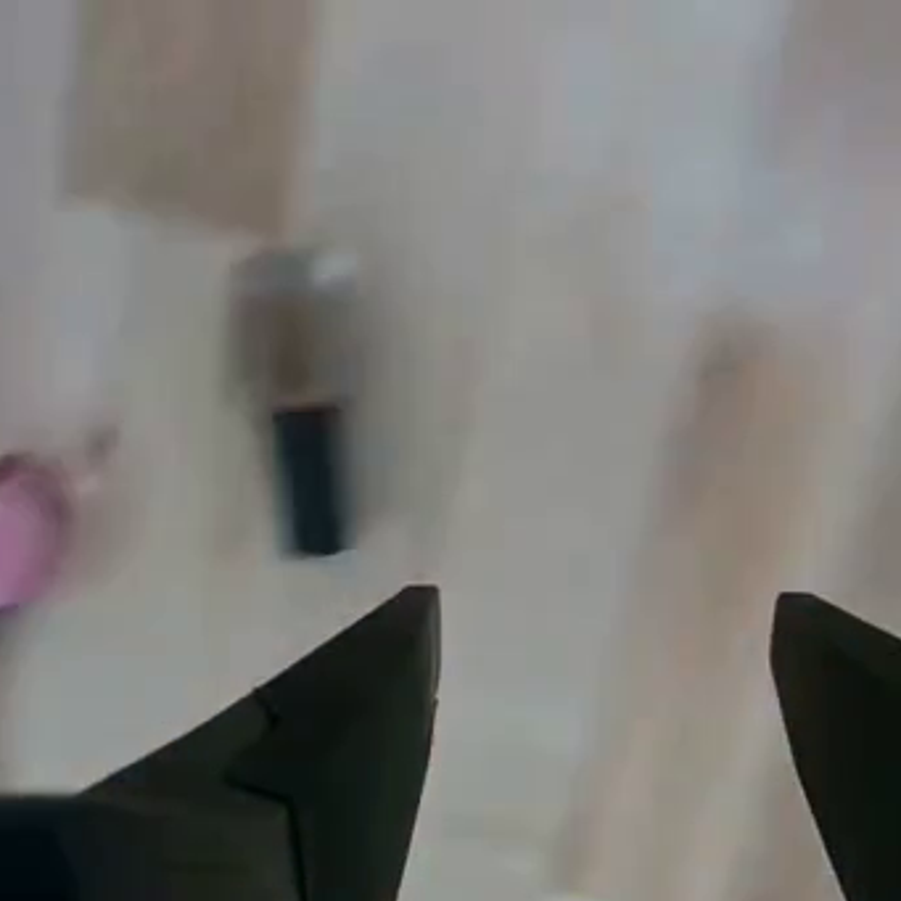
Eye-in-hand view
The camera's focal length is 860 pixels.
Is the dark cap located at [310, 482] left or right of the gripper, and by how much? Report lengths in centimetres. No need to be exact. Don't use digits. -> left: six centimetres
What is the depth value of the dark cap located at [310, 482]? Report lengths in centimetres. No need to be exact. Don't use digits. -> eighteen centimetres
